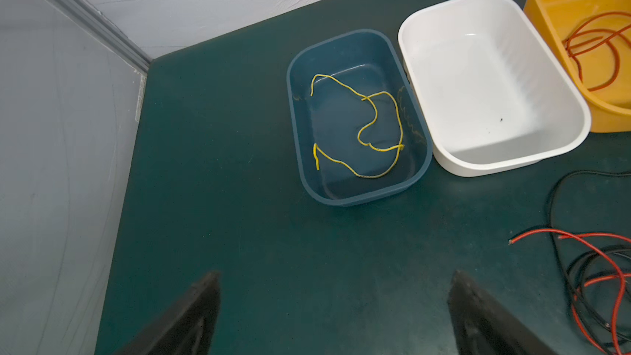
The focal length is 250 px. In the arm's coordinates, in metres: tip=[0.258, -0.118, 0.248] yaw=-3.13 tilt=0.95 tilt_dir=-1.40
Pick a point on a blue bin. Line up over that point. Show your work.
Blue bin: at (365, 196)
Where the gripper would land: (373, 283)
Gap right in the image ≈ 0.002 m
Gap up in the image ≈ 0.084 m
Image right, in the arm's axes = (cos(yaw), sin(yaw)) = (cos(-3.13), sin(-3.13)) = (-1.000, -0.012)
Image up, in the arm's axes = (-sin(yaw), cos(yaw)) = (0.012, -1.000)
Move = gap right · image right + gap up · image up = 0.002 · (-1.000, -0.012) + 0.084 · (0.012, -1.000) = (-0.001, -0.084) m
New position = tip + move = (0.258, -0.118) + (-0.001, -0.084) = (0.257, -0.202) m
Length of the move = √((-0.001)² + (-0.084)²) = 0.084 m
Already lined up (within 0.02 m)? 0.084 ≥ 0.02, so no
